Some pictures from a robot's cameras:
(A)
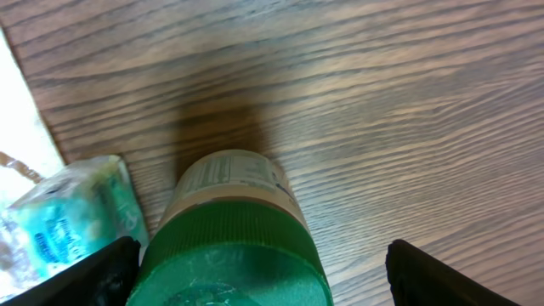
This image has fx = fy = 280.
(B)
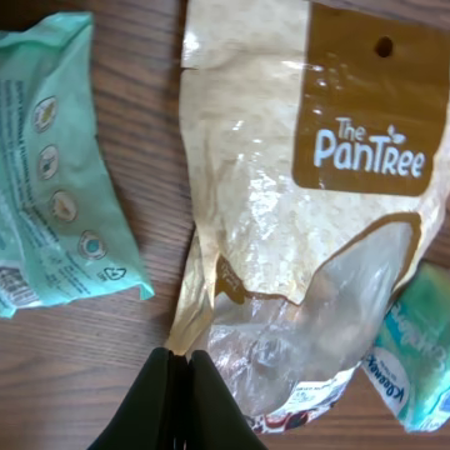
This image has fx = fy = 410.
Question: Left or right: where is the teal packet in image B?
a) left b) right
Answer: b) right

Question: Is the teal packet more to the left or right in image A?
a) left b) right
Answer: a) left

